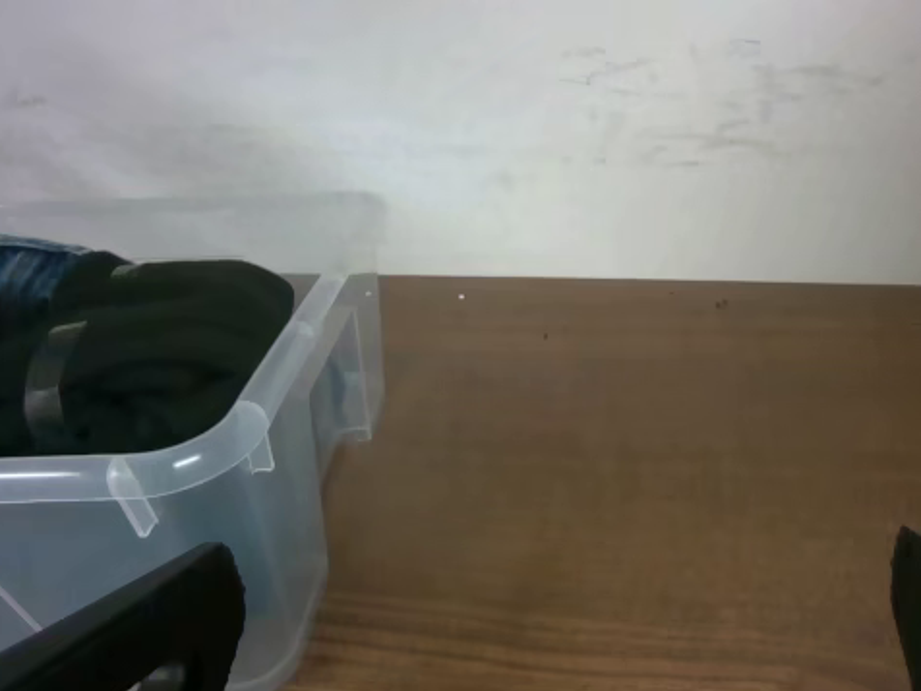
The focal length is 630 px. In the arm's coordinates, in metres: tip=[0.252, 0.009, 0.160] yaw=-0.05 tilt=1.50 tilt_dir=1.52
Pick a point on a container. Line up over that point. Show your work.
Container: at (215, 455)
Going straight down, the gripper lands: below the picture
Error right in the picture ≈ -0.097 m
Error up in the picture ≈ 0.082 m
Picture right, in the arm's axes = (cos(yaw), sin(yaw)) = (cos(-0.05), sin(-0.05)) = (0.999, -0.050)
Picture up, in the arm's axes = (-sin(yaw), cos(yaw)) = (0.050, 0.999)
Move = error right × picture right + error up × picture up = -0.097 × (0.999, -0.050) + 0.082 × (0.050, 0.999) = (-0.093, 0.087) m
New position = tip + move = (0.252, 0.009) + (-0.093, 0.087) = (0.159, 0.096) m
Length of the move = √((-0.093)² + 0.087²) = 0.127 m
Lined up to begin with (within 0.02 m)? 0.127 ≥ 0.02, so no
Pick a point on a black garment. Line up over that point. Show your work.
Black garment: at (157, 349)
Going straight down, the gripper lands: below the picture
Error right in the picture ≈ -0.162 m
Error up in the picture ≈ 0.165 m
Picture right, in the arm's axes = (cos(yaw), sin(yaw)) = (cos(-0.05), sin(-0.05)) = (0.999, -0.050)
Picture up, in the arm's axes = (-sin(yaw), cos(yaw)) = (0.050, 0.999)
Move = error right × picture right + error up × picture up = -0.162 × (0.999, -0.050) + 0.165 × (0.050, 0.999) = (-0.154, 0.173) m
New position = tip + move = (0.252, 0.009) + (-0.154, 0.173) = (0.098, 0.182) m
Length of the move = √((-0.154)² + 0.173²) = 0.232 m
Lined up to begin with (within 0.02 m)? 0.232 ≥ 0.02, so no
